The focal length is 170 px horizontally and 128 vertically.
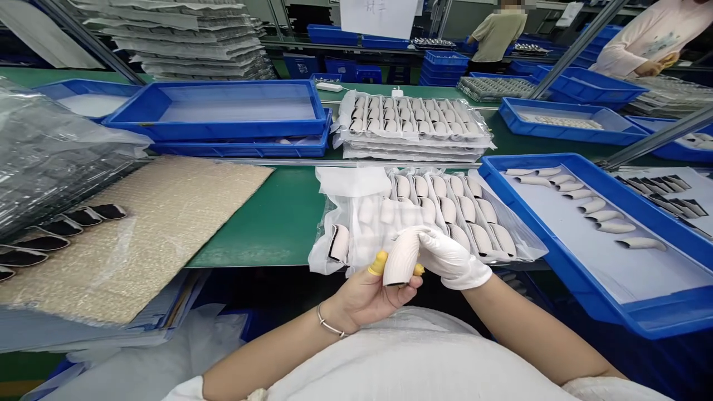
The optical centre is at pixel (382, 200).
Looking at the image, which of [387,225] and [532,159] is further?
[532,159]

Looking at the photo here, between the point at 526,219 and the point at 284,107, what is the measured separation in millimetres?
1025

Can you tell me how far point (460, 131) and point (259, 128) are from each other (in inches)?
25.78

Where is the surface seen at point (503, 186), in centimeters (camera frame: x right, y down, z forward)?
(35.0, -5.2, 50.1)

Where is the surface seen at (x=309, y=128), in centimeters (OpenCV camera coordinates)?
(-25.5, -33.2, 60.6)

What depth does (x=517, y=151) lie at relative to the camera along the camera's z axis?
1041 mm

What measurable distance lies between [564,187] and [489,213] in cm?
35.6

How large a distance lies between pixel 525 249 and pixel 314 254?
0.464m

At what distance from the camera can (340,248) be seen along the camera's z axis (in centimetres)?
37.5

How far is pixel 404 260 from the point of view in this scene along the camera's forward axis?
0.712ft

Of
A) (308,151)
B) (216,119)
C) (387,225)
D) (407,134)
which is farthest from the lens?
(216,119)

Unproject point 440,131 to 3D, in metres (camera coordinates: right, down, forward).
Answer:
(0.187, -0.292, 0.555)

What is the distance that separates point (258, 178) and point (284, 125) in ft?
0.846

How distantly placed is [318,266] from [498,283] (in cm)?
30.0

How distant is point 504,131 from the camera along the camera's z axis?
988 millimetres

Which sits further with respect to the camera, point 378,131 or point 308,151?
point 308,151

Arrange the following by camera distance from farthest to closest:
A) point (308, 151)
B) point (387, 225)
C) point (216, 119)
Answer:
point (216, 119), point (308, 151), point (387, 225)

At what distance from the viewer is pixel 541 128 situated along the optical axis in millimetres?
796

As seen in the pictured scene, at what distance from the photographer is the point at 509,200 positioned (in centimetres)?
47.9

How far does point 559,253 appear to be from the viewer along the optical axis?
0.375m

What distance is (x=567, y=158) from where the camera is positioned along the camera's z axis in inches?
25.09

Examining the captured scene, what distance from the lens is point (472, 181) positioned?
541 mm
